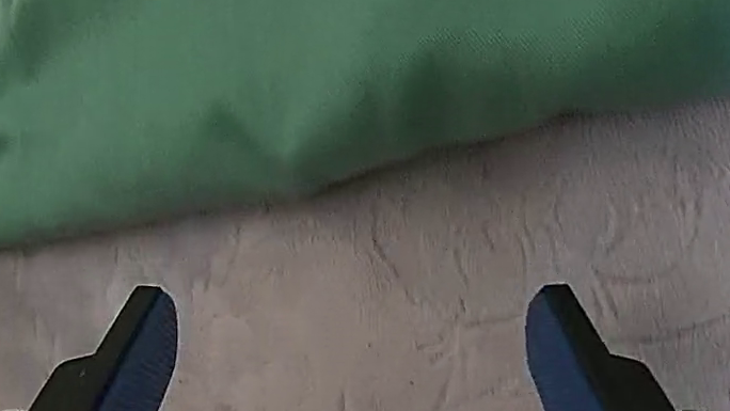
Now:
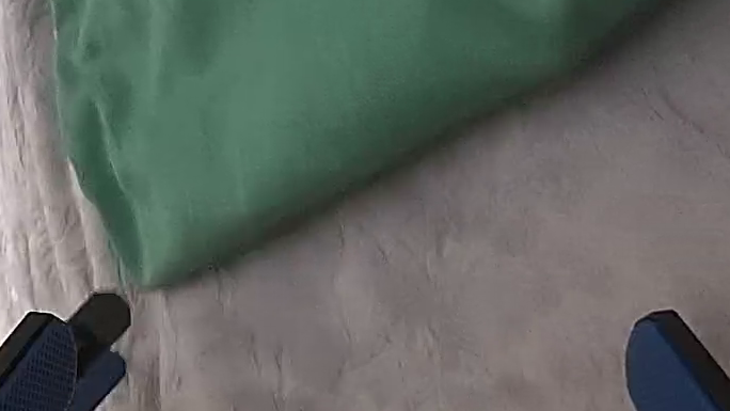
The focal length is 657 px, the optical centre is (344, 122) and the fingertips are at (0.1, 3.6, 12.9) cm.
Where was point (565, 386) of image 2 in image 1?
out of view
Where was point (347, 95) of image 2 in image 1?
[134, 164]
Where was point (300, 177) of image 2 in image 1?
[92, 212]
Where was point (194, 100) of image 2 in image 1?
[20, 111]
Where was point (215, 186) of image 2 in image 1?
[28, 192]
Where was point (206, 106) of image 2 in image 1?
[29, 121]
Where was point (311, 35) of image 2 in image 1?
[117, 99]
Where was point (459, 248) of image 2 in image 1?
[203, 297]
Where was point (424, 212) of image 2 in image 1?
[181, 259]
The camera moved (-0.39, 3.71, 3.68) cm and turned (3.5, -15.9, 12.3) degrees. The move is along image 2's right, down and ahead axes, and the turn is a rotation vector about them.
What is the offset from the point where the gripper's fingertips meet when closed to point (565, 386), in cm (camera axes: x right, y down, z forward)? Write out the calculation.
Same point in image 1: out of view, so can't triangulate
Estimated depth ≈ 12.6 cm
Right of the camera ≈ 4.7 cm
Down from the camera ≈ 5.6 cm
Offset = (right, down, depth) - fingertips = (4.7, 5.6, 12.6) - (0.1, 3.6, 12.9) = (4.6, 2.0, -0.3) cm
Would the fingertips close on that exact spot? no
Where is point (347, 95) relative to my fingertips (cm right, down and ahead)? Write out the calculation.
Same point in image 1: (134, 164)
Lens distortion: small
Without the rotation = (134, 164) rotated by (-3.5, 15.9, -12.3) degrees = (338, 225)
Parallax in y = 225 - 95 = 130 px
Pixels from centre = 225 - 122 = 103 px
Depth = (focal length × move down - pixels from centre × move ahead) / parallax = (657 × 3.71 - 103 × 3.68) / 130 = (2437.47 - 379.04) / 130 = 2058.43 / 130 = 15.8 cm
Right of the camera = (x - centre x) × depth / focal length = (347 - 344) × 15.8 / 657 = 0.1 cm
Down from the camera = (y - centre y) × depth / focal length = (95 - 122) × 15.8 / 657 = -0.6 cm
Offset = (right, down, depth) - fingertips = (0.1, -0.6, 15.8) - (0.1, 3.6, 12.9) = (0.0, -4.2, 2.9) cm
Would the fingertips close on that exact spot? no
